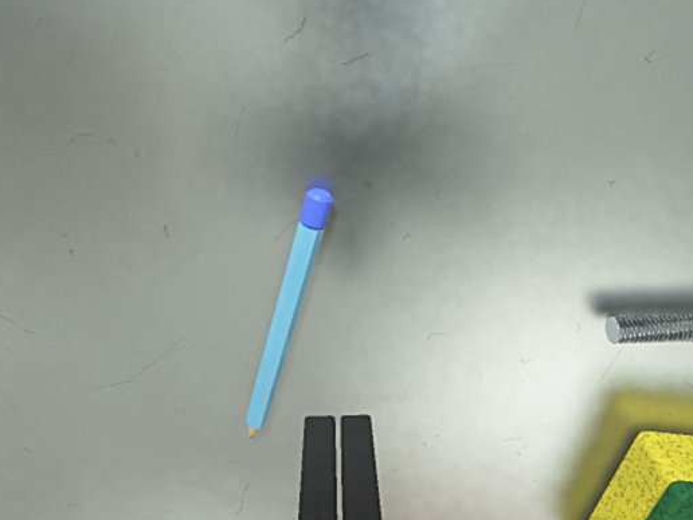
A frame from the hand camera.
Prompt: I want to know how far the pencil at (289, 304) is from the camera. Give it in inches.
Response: ~5 inches

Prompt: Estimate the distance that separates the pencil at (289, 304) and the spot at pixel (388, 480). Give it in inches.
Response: ~4 inches

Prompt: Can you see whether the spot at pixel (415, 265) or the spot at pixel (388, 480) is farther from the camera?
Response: the spot at pixel (388, 480)

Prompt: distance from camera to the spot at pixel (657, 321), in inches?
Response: ~5 inches

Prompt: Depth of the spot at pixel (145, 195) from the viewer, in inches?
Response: ~5 inches

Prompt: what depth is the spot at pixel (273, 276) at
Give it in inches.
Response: ~6 inches

